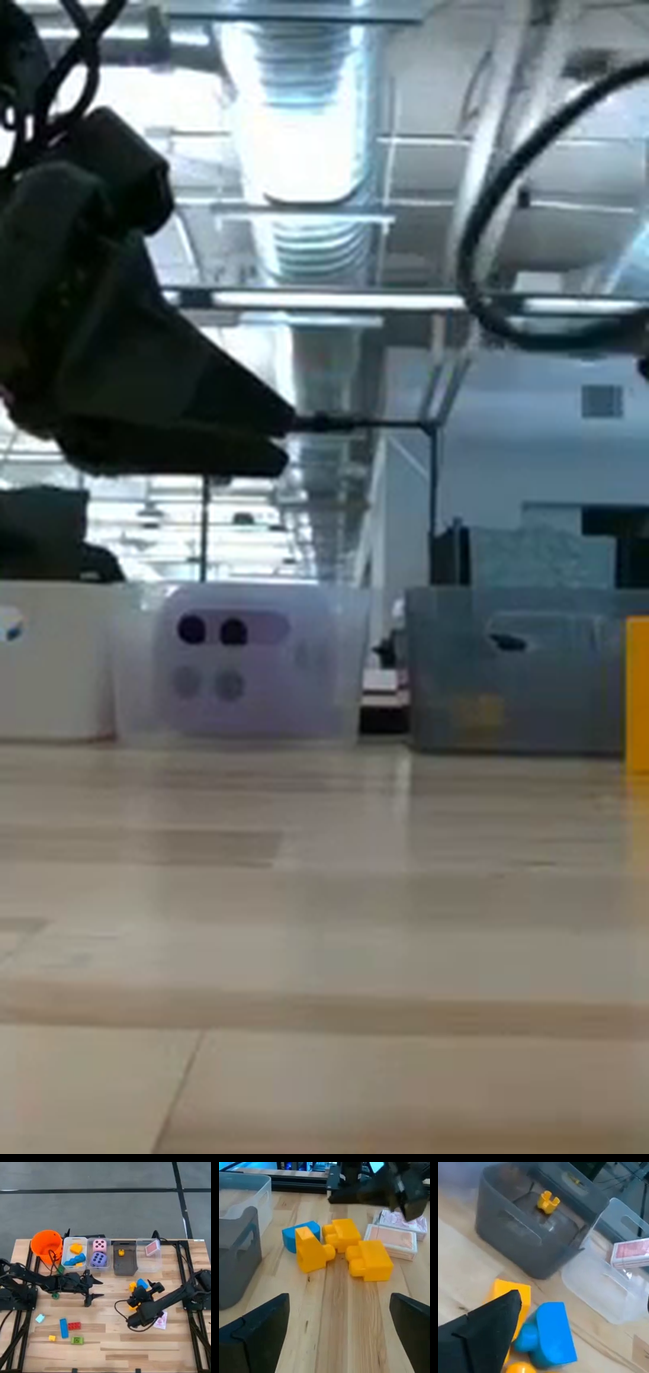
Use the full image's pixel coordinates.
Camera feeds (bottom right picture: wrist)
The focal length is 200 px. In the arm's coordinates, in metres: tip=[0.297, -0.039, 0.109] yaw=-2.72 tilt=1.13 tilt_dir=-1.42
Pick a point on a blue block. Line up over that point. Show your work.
Blue block: pixel (553, 1328)
Where the gripper would land: (517, 1353)
Error right in the image ≈ 0.029 m
Error up in the image ≈ 0.024 m
Image right, in the arm's axes = (cos(yaw), sin(yaw)) = (cos(-2.72), sin(-2.72)) = (-0.912, -0.409)
Image up, in the arm's axes = (-sin(yaw), cos(yaw)) = (0.409, -0.912)
Move = error right × image right + error up × image up = 0.029 × (-0.912, -0.409) + 0.024 × (0.409, -0.912) = (-0.017, -0.034) m
New position = tip + move = (0.297, -0.039) + (-0.017, -0.034) = (0.280, -0.073) m
Length of the move = √((-0.017)² + (-0.034)²) = 0.038 m
Already lined up (within 0.02 m)? 0.038 ≥ 0.02, so no
